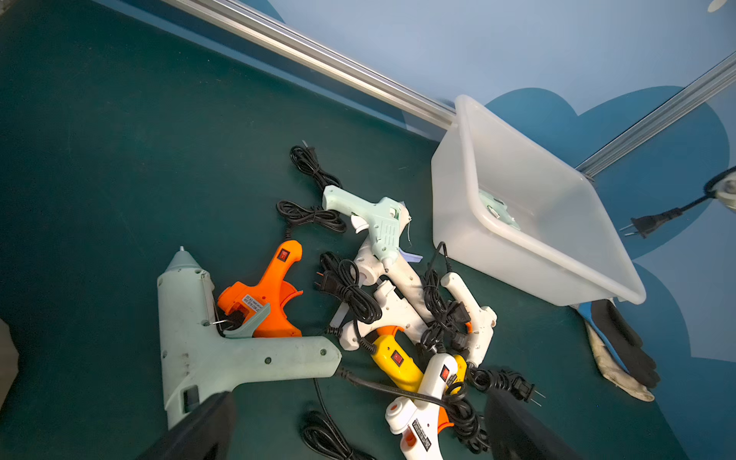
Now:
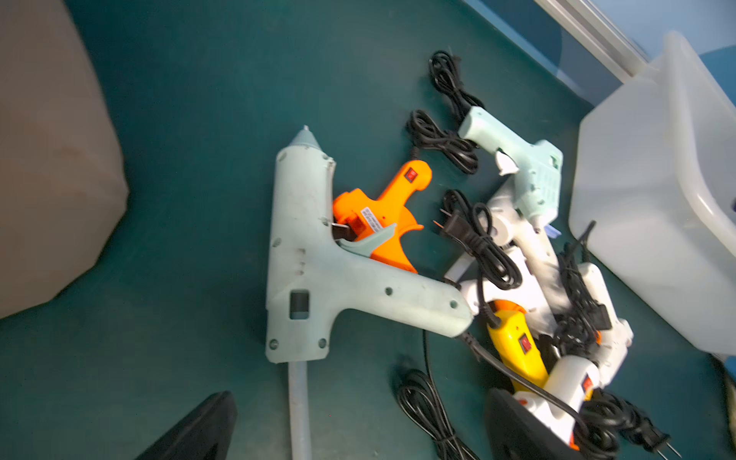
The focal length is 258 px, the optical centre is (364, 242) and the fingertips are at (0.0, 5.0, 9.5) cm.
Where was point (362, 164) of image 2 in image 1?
[245, 254]
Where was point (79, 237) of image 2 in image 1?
out of view
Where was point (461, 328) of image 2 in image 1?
[334, 368]
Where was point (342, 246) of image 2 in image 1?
[225, 336]
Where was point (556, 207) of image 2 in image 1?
[396, 249]
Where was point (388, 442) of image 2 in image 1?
out of view
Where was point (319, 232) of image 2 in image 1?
[200, 334]
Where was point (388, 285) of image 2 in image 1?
[266, 355]
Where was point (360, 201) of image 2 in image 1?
[240, 291]
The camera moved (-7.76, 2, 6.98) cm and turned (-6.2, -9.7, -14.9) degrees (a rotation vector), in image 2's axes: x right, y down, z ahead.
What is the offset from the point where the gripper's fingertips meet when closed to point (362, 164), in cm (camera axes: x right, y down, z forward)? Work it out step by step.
In image 1: (245, 254)
Lens distortion: small
Without the rotation = (245, 254) rotated by (6.2, 9.7, 14.9) degrees = (298, 202)
Disparity in x = 298 - 362 = -64 px
Pixels from centre = 298 - 364 = -66 px
Depth = (focal length * move right - pixels from centre * move ahead) / disparity = (258 * (-7.76) - (-66) * 6.98) / (-64) = (-2002.08 - (-460.68)) / (-64) = -1541.4 / (-64) = 24.1 cm
Right of the camera: about -0.1 cm
Down from the camera: about -6.8 cm
Offset = (right, down, depth) - fingertips = (-0.1, -6.8, 24.1) - (0.0, 5.0, 9.5) = (-0.1, -11.8, 14.6) cm
Between the fingers? no
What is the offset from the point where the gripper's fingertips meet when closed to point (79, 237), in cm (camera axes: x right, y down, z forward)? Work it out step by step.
In image 1: out of view, so can't triangulate
Estimated depth: about 12.6 cm
Right of the camera = (x - centre x) * depth / focal length = (79 - 364) * 12.6 / 258 = -13.9 cm
Down from the camera = (y - centre y) * depth / focal length = (237 - 242) * 12.6 / 258 = -0.2 cm
Offset = (right, down, depth) - fingertips = (-13.9, -0.2, 12.6) - (0.0, 5.0, 9.5) = (-13.9, -5.2, 3.1) cm
Between the fingers? no
